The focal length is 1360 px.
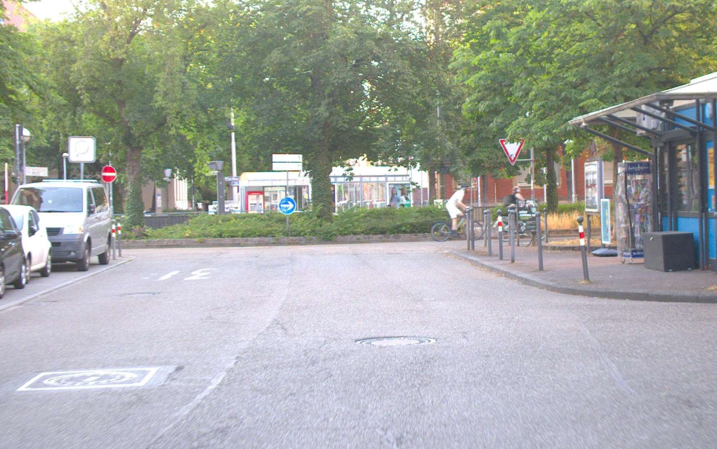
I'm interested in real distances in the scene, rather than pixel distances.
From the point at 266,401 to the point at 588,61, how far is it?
892 inches

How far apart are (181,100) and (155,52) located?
3737 millimetres

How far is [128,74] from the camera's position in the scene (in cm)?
4741

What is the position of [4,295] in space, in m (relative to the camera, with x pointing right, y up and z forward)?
(-5.54, -1.10, 21.26)

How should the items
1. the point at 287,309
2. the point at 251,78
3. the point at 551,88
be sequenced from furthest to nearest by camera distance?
the point at 251,78 → the point at 551,88 → the point at 287,309

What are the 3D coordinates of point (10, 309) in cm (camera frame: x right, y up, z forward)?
(-518, -125, 2021)

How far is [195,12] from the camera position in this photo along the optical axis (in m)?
48.1

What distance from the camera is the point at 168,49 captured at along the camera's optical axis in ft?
150

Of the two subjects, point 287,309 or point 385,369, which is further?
point 287,309

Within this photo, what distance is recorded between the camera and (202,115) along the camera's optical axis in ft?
150

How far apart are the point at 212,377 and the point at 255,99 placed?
3792cm

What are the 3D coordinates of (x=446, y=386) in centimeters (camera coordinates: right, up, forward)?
(68, -124, 1050)

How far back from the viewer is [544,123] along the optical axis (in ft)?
99.7

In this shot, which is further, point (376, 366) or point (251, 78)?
point (251, 78)

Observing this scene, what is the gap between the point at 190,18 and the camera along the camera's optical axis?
155 feet

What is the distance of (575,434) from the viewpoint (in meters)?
8.65

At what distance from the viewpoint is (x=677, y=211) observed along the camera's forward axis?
23703 millimetres

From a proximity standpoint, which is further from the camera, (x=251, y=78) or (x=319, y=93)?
(x=251, y=78)

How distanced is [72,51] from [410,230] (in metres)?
13.0

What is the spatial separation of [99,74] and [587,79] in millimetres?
20557

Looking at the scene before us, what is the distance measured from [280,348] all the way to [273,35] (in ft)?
117

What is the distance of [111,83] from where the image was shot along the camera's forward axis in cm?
4811

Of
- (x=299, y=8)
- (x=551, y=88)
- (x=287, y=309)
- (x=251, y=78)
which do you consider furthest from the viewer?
(x=251, y=78)
